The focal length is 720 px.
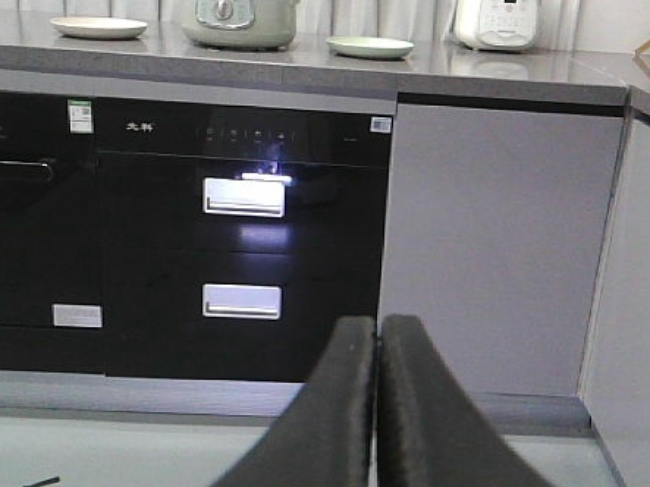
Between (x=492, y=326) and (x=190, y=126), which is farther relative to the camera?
(x=492, y=326)

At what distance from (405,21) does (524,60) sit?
43.3 centimetres

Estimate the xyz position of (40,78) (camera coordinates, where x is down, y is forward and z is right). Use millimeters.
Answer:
(-319, 1431, -544)

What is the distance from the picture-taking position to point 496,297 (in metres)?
1.574

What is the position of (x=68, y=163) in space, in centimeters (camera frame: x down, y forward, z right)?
(-16.2, 149.5, -51.0)

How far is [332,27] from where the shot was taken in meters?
1.983

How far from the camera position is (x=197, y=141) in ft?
4.819

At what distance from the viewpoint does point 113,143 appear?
1477mm

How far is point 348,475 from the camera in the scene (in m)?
0.074

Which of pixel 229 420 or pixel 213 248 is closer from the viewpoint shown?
pixel 213 248

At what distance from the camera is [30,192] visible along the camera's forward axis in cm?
152.0

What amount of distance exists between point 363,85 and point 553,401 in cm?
85.7

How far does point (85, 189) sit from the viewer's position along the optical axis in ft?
4.974

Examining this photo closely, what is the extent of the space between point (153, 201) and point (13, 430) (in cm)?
60.3

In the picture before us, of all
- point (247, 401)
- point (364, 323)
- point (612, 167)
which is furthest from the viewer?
point (247, 401)

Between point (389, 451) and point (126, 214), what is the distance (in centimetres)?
150.0

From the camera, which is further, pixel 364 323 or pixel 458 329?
pixel 458 329

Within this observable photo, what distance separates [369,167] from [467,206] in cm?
22.0

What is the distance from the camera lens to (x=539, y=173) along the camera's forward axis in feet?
4.772

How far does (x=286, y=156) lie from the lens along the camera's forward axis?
147.4 cm

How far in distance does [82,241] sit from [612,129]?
1.106m

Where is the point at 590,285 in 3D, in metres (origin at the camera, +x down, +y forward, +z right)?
(0.092, 1.549, 0.574)

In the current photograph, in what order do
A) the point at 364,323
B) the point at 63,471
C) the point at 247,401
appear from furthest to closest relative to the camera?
the point at 247,401 > the point at 63,471 > the point at 364,323
